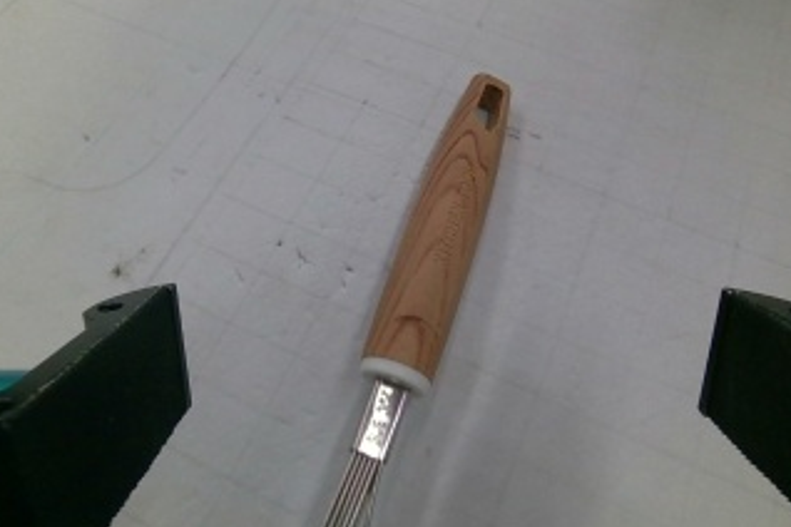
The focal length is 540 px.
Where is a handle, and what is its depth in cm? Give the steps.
Location: (444, 229)
Endpoints: (410, 219), (476, 241)
Span in pixels = √((476 − 410)² + (241 − 219)²) = 70 px
Real span ≈ 2.1 cm
Distance from the camera = focal length × real span / span in pixels = 540 × 2.1 / 70 = 16.2 cm
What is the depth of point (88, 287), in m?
0.172
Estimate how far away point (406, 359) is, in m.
0.144
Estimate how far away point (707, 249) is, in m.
0.186
